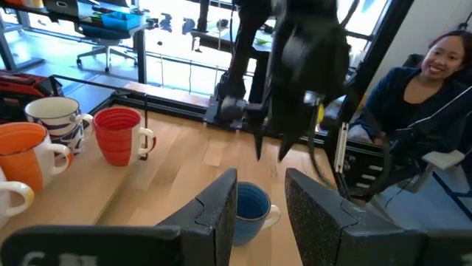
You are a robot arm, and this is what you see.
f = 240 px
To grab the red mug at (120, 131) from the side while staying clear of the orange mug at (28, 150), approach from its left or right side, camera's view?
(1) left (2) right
(2)

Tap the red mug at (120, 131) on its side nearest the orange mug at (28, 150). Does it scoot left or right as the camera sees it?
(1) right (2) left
(1)

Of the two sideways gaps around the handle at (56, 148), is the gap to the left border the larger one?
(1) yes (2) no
(2)

